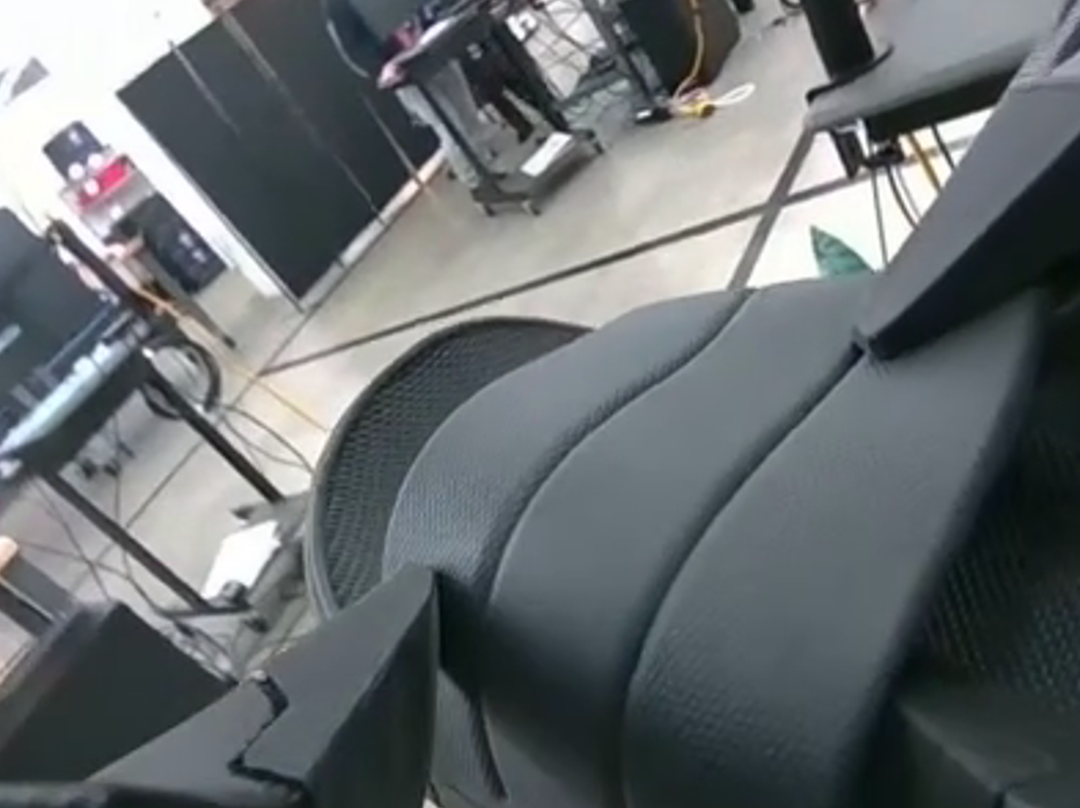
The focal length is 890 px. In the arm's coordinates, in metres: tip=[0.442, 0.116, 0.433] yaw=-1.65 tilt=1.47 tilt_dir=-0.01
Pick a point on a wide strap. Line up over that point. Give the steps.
Wide strap: pixel (726, 551)
Going straight down, the gripper lands at: (593, 602)
Gap right in the image ≈ 0.019 m
Gap up in the image ≈ -0.017 m (as if seen from straight overhead; perspective puts the point's pixel above the landing spot)
Image right, in the arm's axes = (cos(yaw), sin(yaw)) = (cos(-1.65), sin(-1.65)) = (-0.079, -0.997)
Image up, in the arm's axes = (-sin(yaw), cos(yaw)) = (0.997, -0.079)
Move = gap right × image right + gap up × image up = 0.019 × (-0.079, -0.997) + (-0.017) × (0.997, -0.079) = (-0.018, -0.018) m
Goal = tip + move = (0.442, 0.116) + (-0.018, -0.018) = (0.424, 0.098) m
Length of the move = √((-0.018)² + (-0.018)²) = 0.025 m
Already lined up (within 0.02 m)? 0.025 ≥ 0.02, so no
